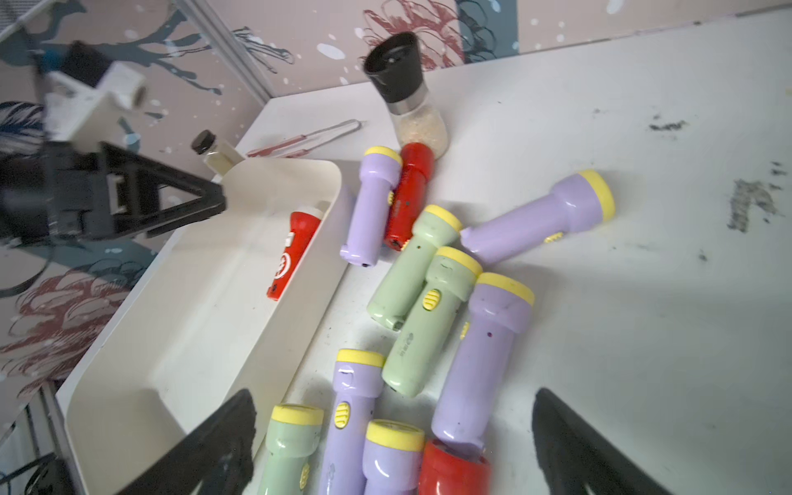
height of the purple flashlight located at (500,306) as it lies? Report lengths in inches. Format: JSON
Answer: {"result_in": 1.8}
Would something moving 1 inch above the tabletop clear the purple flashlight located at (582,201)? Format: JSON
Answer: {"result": false}
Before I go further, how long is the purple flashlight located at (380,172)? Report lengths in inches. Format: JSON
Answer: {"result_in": 4.8}
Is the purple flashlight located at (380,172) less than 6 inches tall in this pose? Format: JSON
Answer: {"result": true}
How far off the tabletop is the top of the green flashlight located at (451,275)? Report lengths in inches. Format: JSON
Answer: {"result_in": 1.8}
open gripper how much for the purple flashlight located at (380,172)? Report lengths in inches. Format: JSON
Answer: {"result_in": 1.4}
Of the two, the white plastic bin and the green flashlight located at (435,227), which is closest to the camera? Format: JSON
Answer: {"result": "green flashlight"}
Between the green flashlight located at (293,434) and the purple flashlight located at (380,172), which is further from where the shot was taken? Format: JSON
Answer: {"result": "purple flashlight"}
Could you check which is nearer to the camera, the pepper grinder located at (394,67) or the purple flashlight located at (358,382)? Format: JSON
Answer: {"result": "purple flashlight"}
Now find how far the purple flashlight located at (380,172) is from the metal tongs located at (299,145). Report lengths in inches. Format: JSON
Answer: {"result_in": 11.7}
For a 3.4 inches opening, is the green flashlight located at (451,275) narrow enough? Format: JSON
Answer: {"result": true}
